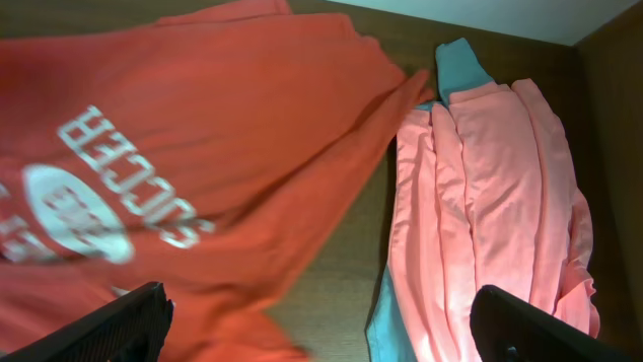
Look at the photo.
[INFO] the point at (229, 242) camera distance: 398mm
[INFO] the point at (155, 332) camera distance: 88mm
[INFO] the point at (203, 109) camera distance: 433mm
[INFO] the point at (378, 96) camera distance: 502mm
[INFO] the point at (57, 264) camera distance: 352mm
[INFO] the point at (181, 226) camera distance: 390mm
